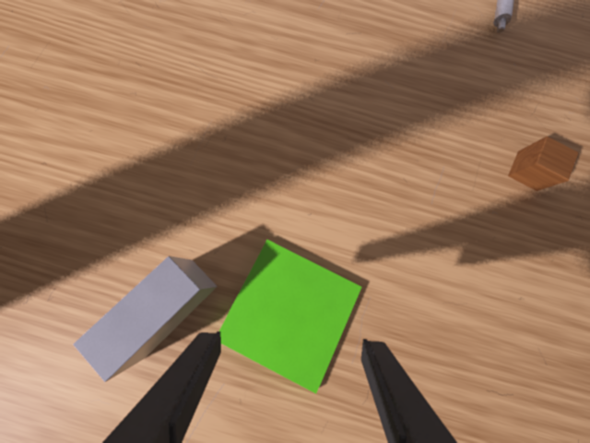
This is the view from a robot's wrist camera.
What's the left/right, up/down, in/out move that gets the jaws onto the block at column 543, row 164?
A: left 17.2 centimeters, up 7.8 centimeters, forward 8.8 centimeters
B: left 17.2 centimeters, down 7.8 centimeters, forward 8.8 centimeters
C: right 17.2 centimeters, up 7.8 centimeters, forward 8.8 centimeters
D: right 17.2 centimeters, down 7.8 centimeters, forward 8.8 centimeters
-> C
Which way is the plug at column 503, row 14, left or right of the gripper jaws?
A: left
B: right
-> B
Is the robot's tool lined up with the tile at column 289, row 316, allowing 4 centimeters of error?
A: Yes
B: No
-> A
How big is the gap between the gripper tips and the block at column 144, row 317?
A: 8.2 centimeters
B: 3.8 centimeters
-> A
